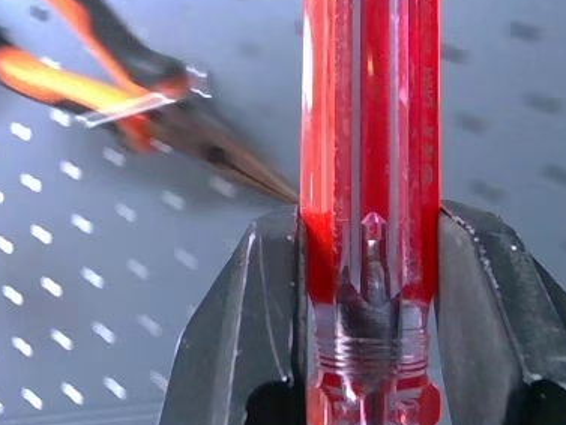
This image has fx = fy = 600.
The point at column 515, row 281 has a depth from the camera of 2.9 inches.
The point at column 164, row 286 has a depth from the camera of 10.5 inches.
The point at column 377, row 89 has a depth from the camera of 3.7 inches.
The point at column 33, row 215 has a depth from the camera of 11.5 inches.
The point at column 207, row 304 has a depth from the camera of 3.1 inches.
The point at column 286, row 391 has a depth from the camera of 2.6 inches.
